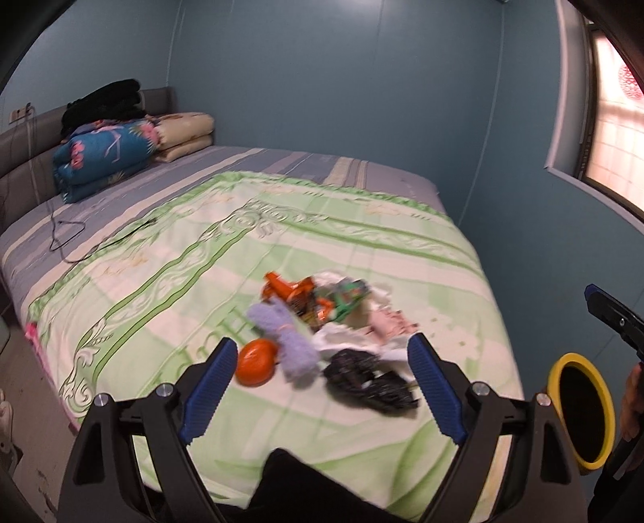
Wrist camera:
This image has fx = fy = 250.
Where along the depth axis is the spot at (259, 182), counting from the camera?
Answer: 858 mm
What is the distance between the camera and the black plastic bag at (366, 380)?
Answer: 250 mm
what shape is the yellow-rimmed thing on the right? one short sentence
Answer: It's round, like a ring with a dark middle.
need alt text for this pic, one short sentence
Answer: A two-jawed gripper faces a pile of mixed items on a bed in a blue-walled room.
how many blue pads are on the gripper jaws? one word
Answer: Two
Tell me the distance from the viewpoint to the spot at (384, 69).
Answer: 1178 mm
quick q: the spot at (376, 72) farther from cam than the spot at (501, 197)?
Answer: yes
